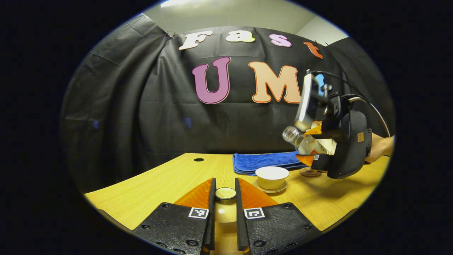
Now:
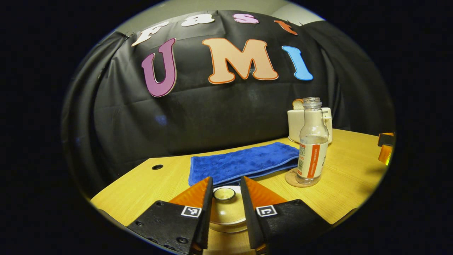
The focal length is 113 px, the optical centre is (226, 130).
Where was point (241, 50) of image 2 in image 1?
[277, 76]
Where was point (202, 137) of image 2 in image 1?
[239, 142]
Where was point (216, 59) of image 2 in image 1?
[259, 82]
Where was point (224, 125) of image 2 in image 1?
[257, 134]
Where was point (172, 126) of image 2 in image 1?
[216, 129]
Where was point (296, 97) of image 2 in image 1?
[314, 119]
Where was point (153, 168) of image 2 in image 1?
[194, 159]
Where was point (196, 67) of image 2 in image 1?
[242, 85]
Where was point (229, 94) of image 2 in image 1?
[265, 111]
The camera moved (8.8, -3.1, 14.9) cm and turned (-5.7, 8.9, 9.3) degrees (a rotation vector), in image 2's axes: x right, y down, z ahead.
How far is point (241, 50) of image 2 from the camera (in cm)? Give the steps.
Same point in image 1: (277, 76)
Lens distortion: too large to triangulate
Depth by eye: about 44.0 cm
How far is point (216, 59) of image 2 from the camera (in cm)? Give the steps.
Same point in image 1: (259, 82)
Lens distortion: too large to triangulate
Depth by eye: about 43.0 cm
